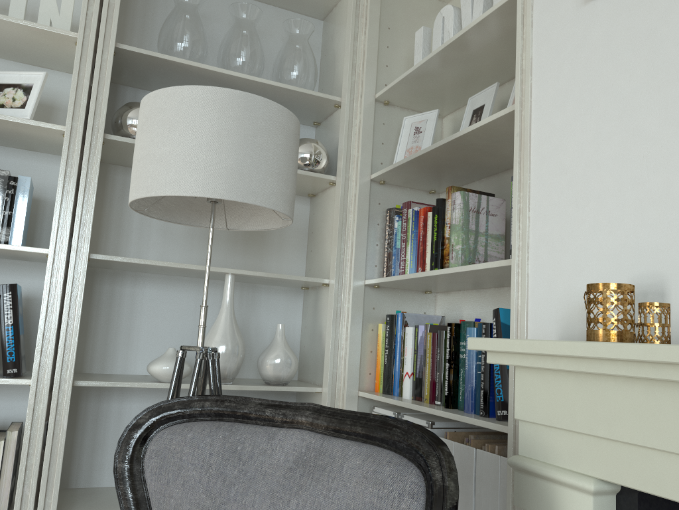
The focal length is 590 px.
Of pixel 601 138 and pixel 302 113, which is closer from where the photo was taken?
pixel 601 138

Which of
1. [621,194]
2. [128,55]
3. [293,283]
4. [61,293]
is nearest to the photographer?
[621,194]

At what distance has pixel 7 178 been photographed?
188 centimetres

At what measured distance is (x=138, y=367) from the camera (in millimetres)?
2255

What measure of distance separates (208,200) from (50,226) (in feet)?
3.15

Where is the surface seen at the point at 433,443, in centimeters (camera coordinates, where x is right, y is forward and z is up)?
(16, 99, -32)

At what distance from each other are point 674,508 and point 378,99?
180cm

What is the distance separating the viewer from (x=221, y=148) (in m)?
1.38

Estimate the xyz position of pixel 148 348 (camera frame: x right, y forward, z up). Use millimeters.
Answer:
(-741, 2277, -361)

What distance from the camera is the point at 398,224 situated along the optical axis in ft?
7.23

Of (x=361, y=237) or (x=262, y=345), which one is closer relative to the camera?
(x=361, y=237)

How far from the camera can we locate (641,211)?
109 cm

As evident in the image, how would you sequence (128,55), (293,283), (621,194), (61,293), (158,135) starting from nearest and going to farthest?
1. (621,194)
2. (158,135)
3. (61,293)
4. (128,55)
5. (293,283)

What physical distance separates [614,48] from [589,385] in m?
0.69

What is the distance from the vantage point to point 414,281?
6.52 feet

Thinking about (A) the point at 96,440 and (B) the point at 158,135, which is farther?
(A) the point at 96,440

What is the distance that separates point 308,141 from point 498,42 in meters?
0.80

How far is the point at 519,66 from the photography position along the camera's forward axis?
145cm

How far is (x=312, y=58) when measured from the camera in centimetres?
247

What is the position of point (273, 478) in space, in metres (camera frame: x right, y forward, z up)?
(-0.13, 1.16, -0.44)

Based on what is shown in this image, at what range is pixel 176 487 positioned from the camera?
1.22 meters

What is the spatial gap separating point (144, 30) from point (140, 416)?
5.62 feet

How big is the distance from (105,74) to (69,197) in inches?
17.1
